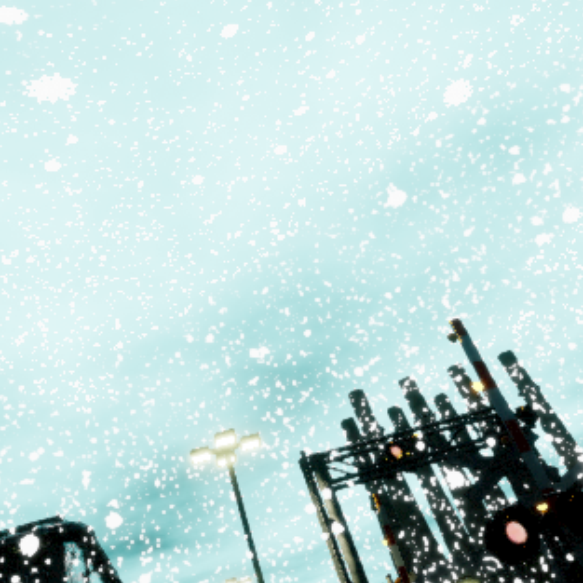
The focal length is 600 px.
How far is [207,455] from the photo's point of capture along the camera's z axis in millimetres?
21451

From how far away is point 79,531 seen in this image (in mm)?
34843

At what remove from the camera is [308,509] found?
34.3 feet

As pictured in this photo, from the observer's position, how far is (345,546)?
20541 mm

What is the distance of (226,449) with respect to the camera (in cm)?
2161

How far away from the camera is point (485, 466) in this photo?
12.3 meters

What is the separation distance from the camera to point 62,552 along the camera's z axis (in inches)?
1368

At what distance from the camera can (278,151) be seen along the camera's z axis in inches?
310

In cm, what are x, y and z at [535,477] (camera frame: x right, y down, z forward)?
(420, 318, 1209)

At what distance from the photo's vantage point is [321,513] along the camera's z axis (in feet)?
68.3
